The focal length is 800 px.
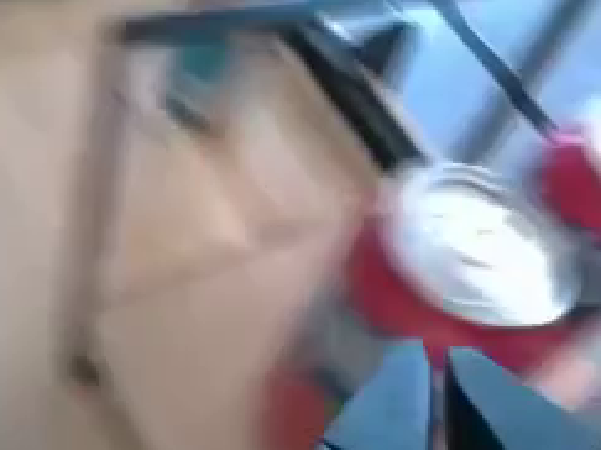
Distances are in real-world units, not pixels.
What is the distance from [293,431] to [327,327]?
54 millimetres

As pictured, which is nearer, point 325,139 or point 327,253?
point 327,253

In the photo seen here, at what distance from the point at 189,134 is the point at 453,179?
0.233 meters

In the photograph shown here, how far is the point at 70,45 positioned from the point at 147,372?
0.221 meters

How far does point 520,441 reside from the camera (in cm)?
7.4

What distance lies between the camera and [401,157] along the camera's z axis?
0.456 m

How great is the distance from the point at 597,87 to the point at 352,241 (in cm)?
216.9

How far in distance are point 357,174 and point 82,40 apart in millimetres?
166

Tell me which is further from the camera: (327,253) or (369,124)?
(369,124)

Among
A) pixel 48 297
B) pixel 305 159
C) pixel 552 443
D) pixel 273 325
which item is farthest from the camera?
pixel 305 159

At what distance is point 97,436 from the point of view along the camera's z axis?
1.066ft

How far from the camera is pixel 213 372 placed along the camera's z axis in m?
0.305

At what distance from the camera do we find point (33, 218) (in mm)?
374

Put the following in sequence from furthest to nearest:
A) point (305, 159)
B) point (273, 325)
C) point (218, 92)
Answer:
point (305, 159) > point (218, 92) > point (273, 325)

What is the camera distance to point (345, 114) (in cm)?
48.0

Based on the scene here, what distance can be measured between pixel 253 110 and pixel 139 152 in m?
0.076

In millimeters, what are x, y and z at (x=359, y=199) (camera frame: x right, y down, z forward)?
(34, -14, 447)

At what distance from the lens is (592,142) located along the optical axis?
25.8 centimetres

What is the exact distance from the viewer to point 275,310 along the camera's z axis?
12.99 inches

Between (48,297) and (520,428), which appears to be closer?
(520,428)

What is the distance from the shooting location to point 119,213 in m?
0.391

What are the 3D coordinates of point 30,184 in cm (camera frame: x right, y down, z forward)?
(-12.3, -1.9, 38.5)

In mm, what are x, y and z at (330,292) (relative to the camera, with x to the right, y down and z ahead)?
(9, 19, 229)
